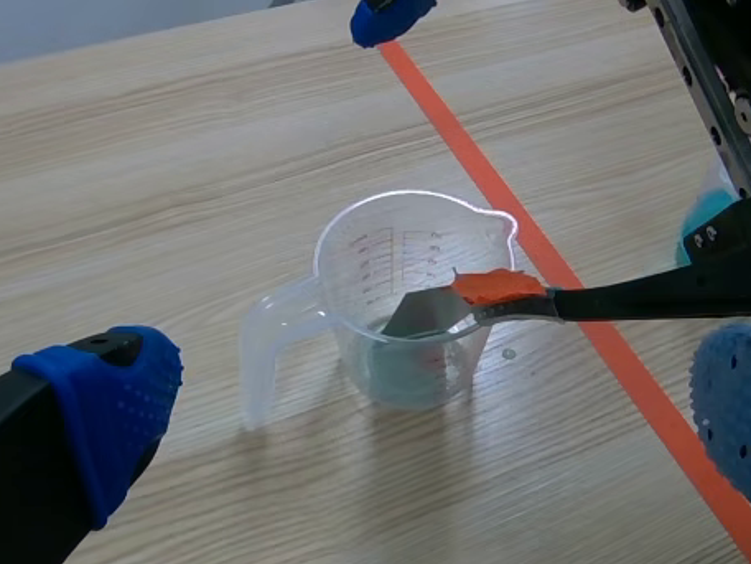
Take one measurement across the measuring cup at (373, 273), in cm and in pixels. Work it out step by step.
Real size: about 10.9 cm
Endpoints: (365, 200), (389, 404)
Apparent size = sqrt((389 - 365)^2 + (404 - 200)^2) = 205 px
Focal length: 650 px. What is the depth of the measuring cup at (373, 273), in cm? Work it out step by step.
Depth = focal length * real size / apparent size = 650 * 10.9 / 205 = 34.6 cm
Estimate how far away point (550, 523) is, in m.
0.32
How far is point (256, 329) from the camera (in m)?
0.37
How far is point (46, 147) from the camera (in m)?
0.46
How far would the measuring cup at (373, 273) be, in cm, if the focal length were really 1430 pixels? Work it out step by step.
Depth = focal length * real size / apparent size = 1430 * 10.9 / 205 = 76.0 cm
